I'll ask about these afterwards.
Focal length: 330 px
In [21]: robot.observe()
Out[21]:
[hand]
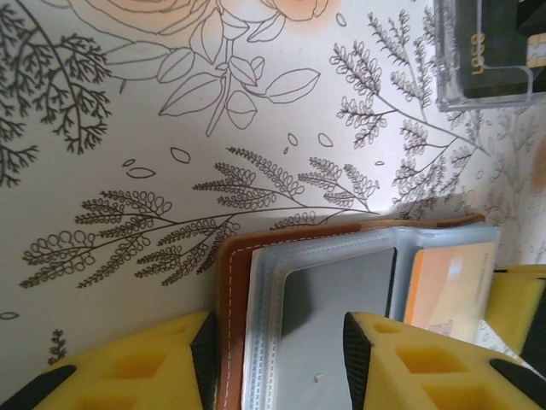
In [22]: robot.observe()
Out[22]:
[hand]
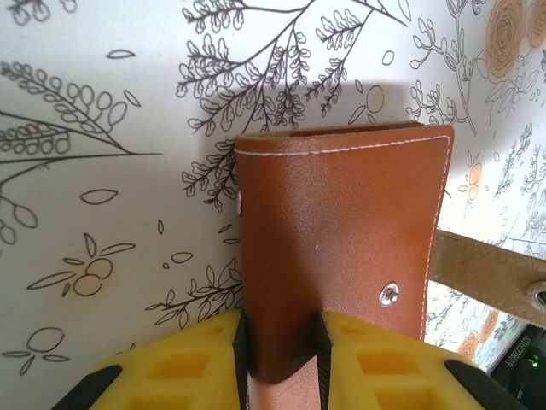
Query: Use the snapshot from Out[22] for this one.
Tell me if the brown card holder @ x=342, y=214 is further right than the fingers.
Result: Yes.
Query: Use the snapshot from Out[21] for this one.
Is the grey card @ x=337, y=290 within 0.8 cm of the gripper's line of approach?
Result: No.
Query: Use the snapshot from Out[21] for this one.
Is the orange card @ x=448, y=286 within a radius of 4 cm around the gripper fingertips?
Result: No.
